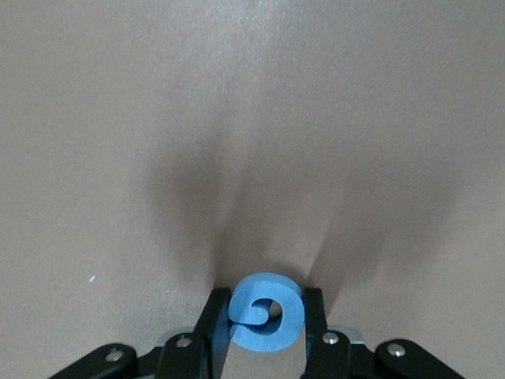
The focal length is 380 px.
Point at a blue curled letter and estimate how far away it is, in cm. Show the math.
Pixel: (254, 332)
Endpoints: (266, 273), (266, 351)
Span in the image = 351 - 273 = 78 px
Physical span ~ 3.0 cm
Depth = focal length * physical span / span in the image = 380 * 3.0 / 78 = 14.6 cm
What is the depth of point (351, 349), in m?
0.114
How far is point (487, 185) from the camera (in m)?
0.153
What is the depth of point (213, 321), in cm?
13.0
